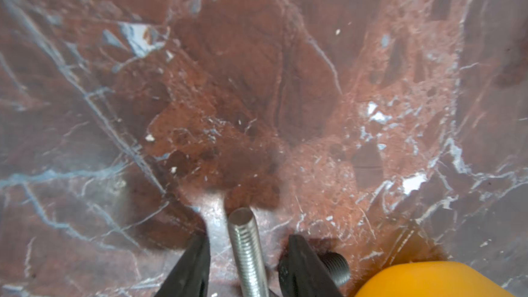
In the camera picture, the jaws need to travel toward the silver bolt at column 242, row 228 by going up.
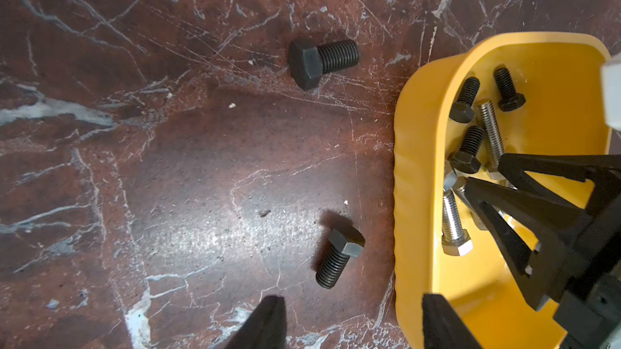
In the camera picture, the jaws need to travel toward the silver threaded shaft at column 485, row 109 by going up.
